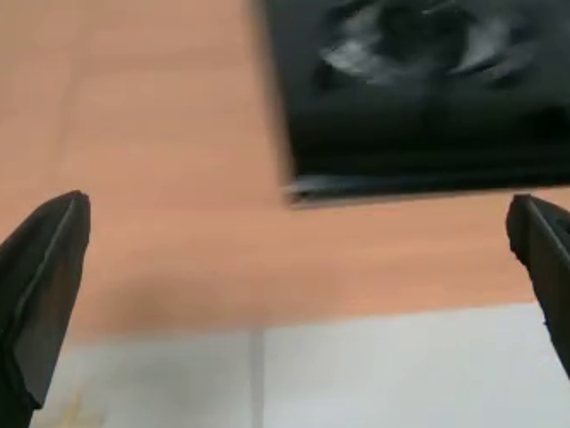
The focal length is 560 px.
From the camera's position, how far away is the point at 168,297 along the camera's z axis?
36.1cm

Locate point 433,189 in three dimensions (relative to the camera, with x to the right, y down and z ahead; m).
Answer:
(0.113, -0.019, 0.429)

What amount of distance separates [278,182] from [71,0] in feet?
1.084

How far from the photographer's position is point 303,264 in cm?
38.0

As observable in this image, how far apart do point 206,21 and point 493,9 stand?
0.961 feet

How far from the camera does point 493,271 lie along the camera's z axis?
387mm

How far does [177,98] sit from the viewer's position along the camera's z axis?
48.3 cm

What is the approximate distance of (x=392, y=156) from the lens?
0.448m

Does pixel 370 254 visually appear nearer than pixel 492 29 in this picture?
Yes

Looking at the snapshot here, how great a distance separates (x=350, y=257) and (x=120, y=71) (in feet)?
0.916

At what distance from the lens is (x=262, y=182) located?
424mm

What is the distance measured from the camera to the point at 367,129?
1.529 feet

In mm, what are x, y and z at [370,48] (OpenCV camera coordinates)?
(80, -157, 533)

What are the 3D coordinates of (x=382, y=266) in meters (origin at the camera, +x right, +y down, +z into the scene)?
(0.066, 0.036, 0.385)

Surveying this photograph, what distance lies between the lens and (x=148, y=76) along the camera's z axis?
1.642 ft

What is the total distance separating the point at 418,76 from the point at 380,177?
133mm

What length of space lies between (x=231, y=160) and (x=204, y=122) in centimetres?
5.0

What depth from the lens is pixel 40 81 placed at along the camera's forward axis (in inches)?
19.30

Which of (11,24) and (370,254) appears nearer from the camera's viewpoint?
(370,254)
